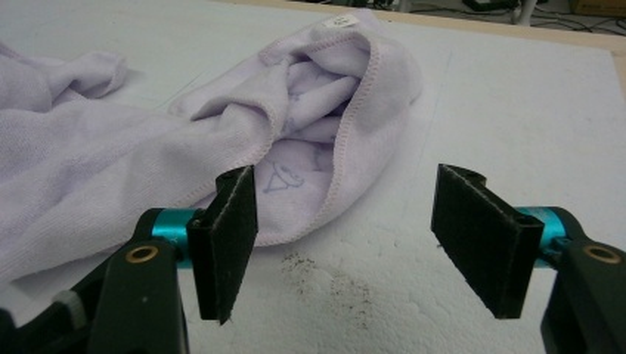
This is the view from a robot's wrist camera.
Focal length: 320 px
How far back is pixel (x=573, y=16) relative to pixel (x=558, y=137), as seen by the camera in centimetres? Depth difference is 147.8cm.
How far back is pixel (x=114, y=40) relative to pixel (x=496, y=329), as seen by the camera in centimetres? Depth difference is 22.1cm.
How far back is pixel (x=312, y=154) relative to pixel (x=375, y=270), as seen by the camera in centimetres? Depth difference is 4.7cm.
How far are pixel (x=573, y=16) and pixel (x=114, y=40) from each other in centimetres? About 219.5cm, straight-line.
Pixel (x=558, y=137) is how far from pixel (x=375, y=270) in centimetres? 15.9cm
